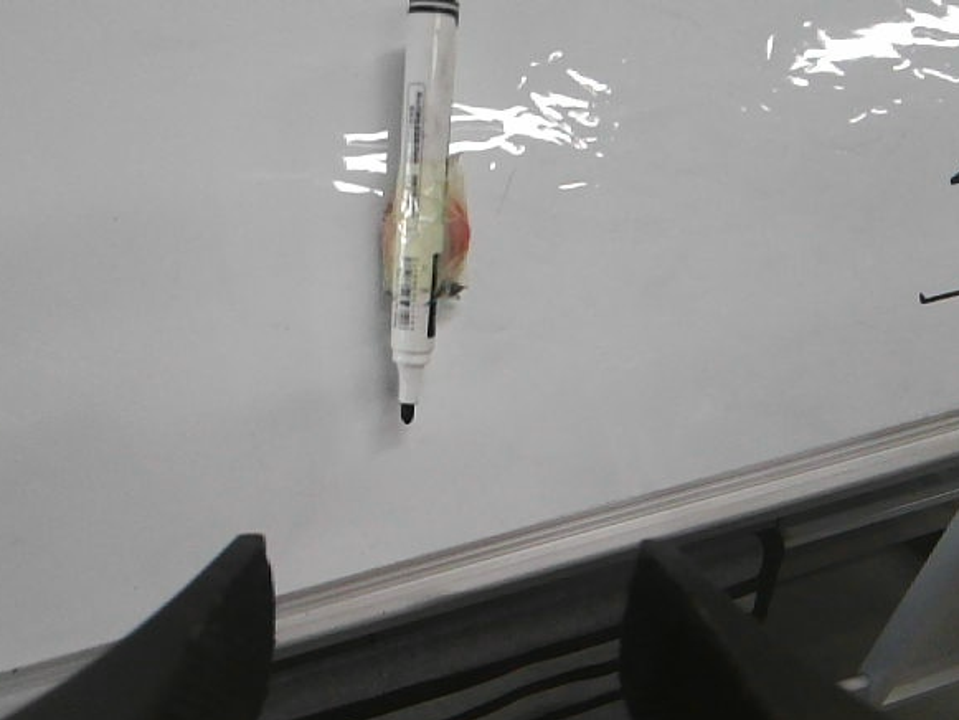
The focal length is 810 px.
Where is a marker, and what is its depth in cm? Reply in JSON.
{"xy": [426, 246], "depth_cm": 25.4}
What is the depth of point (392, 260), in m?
0.260
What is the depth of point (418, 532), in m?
0.297
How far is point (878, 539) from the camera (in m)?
0.472
